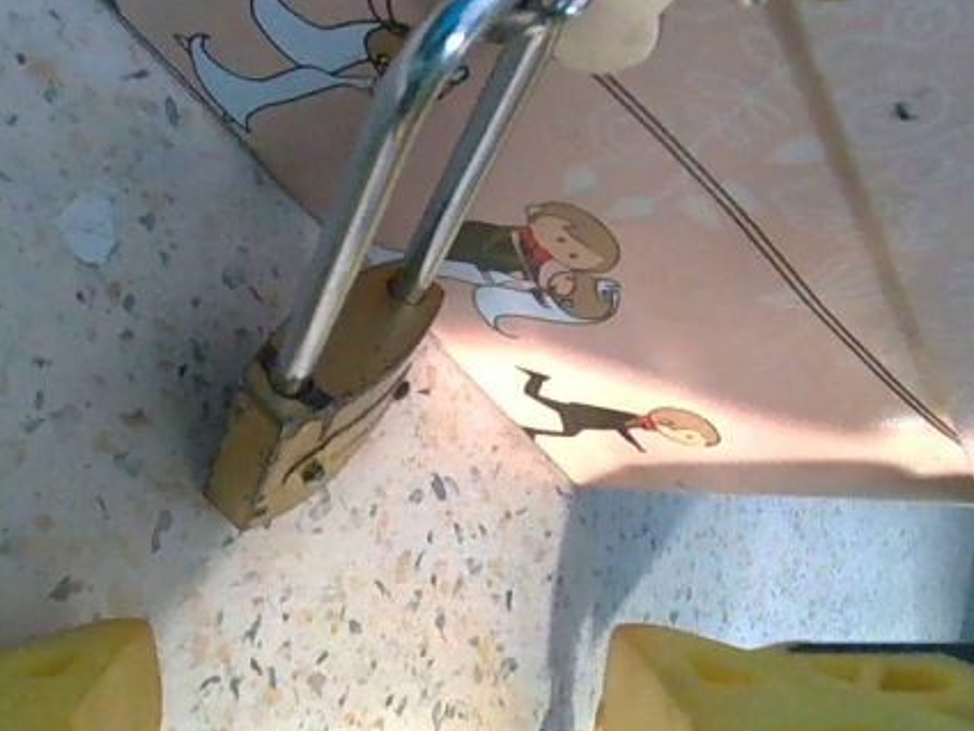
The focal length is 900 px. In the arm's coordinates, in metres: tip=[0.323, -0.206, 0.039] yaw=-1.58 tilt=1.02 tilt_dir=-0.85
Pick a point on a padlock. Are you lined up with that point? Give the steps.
Padlock: at (318, 410)
Where the gripper would land, going straight down: (204, 636)
Offset right in the image ≈ -0.006 m, after correcting for the viewing angle (in raw pixels, the point is right of the landing spot)
Offset up in the image ≈ 0.027 m
Image right, in the arm's axes = (cos(yaw), sin(yaw)) = (cos(-1.58), sin(-1.58)) = (-0.009, -1.000)
Image up, in the arm's axes = (-sin(yaw), cos(yaw)) = (1.000, -0.009)
Move = offset right × image right + offset up × image up = -0.006 × (-0.009, -1.000) + 0.027 × (1.000, -0.009) = (0.027, 0.006) m
Target = tip + move = (0.323, -0.206) + (0.027, 0.006) = (0.350, -0.200) m
Distance to move = √(0.027² + 0.006²) = 0.028 m
Lined up (within 0.02 m)? 0.028 ≥ 0.02, so no
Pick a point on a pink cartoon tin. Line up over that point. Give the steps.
Pink cartoon tin: at (736, 254)
Where the gripper would land, going straight down: (204, 636)
Offset right in the image ≈ 0.030 m
Offset up in the image ≈ 0.045 m
Image right, in the arm's axes = (cos(yaw), sin(yaw)) = (cos(-1.58), sin(-1.58)) = (-0.009, -1.000)
Image up, in the arm's axes = (-sin(yaw), cos(yaw)) = (1.000, -0.009)
Move = offset right × image right + offset up × image up = 0.030 × (-0.009, -1.000) + 0.045 × (1.000, -0.009) = (0.045, -0.030) m
Target = tip + move = (0.323, -0.206) + (0.045, -0.030) = (0.368, -0.236) m
Distance to move = √(0.045² + (-0.030)²) = 0.054 m
Lined up before the move (within 0.02 m)? 0.054 ≥ 0.02, so no
